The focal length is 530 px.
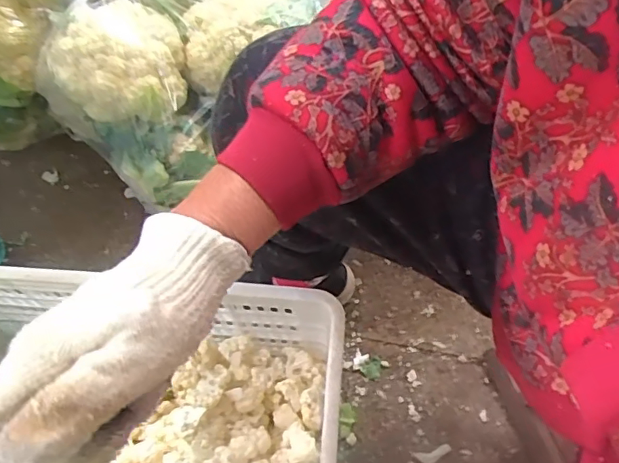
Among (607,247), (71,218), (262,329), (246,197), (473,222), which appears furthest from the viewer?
(71,218)

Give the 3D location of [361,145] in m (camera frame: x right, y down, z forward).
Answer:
(0.030, -0.050, 0.305)

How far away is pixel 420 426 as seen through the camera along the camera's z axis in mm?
750

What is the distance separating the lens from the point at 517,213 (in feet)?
0.807

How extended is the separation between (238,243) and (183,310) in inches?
1.84

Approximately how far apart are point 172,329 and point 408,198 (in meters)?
0.221

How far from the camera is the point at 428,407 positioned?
2.488ft

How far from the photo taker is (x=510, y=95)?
0.221 m

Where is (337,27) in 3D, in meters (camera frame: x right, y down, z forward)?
(0.016, -0.118, 0.306)

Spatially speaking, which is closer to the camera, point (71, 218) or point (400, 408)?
point (400, 408)

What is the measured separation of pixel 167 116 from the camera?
0.720m

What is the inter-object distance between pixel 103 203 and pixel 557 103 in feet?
2.812

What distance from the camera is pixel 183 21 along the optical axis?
0.714m

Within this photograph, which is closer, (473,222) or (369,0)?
(369,0)

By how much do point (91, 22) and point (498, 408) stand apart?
2.479ft

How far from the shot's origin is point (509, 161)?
25.0cm

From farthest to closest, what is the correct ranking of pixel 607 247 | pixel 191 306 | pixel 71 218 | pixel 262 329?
pixel 71 218 > pixel 262 329 > pixel 191 306 > pixel 607 247

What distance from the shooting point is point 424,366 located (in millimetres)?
789

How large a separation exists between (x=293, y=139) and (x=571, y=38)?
0.151 meters

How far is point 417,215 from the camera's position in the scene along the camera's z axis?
0.411 meters

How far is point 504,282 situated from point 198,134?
19.51 inches

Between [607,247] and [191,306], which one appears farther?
[191,306]

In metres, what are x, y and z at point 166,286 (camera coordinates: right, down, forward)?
(-0.069, 0.027, 0.257)
